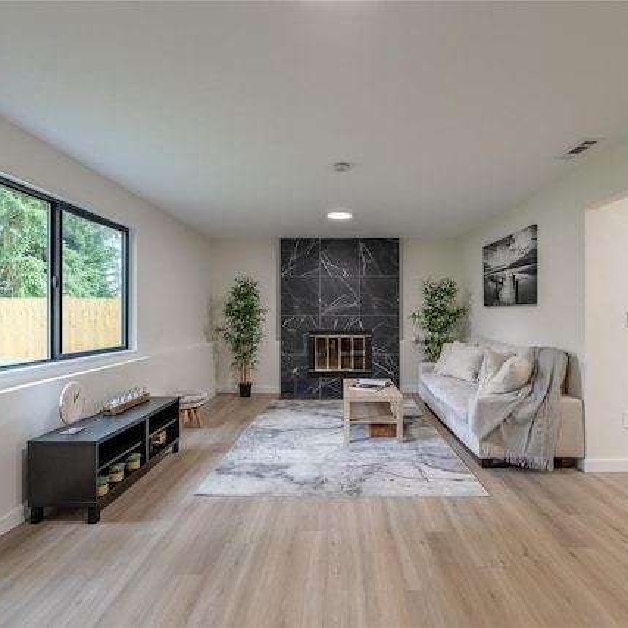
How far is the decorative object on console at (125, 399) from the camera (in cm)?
325.8
